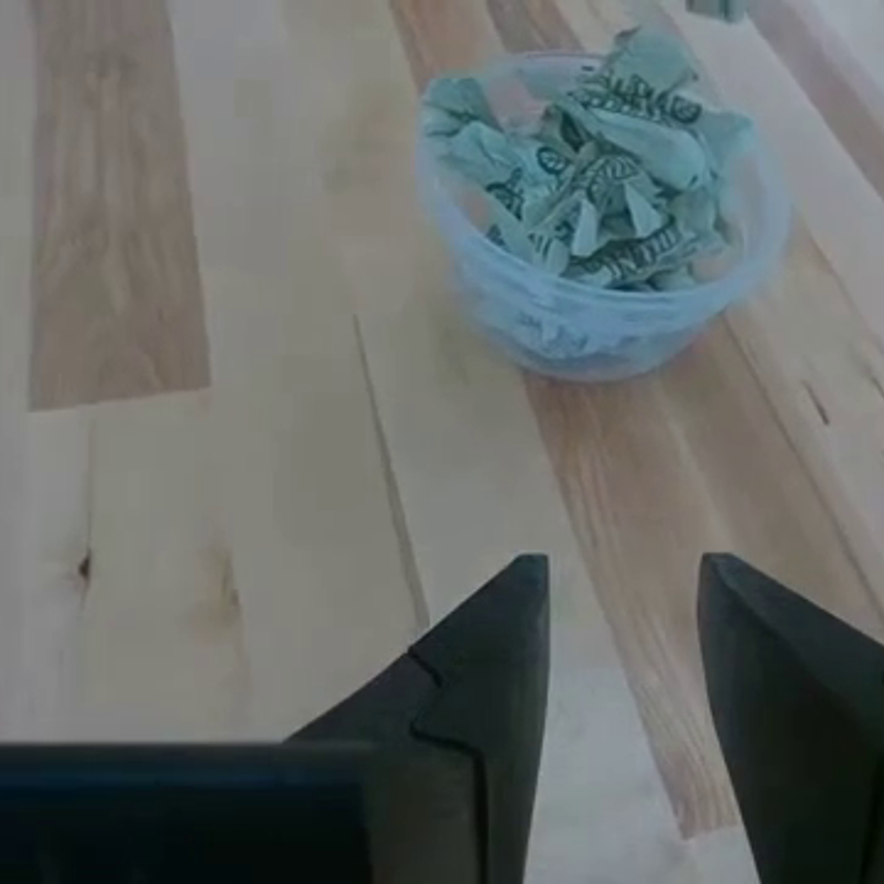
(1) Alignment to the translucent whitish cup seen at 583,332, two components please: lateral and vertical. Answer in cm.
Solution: left by 0.2; up by 1.1
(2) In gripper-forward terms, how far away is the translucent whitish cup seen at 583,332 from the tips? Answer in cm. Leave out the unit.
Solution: 10.9
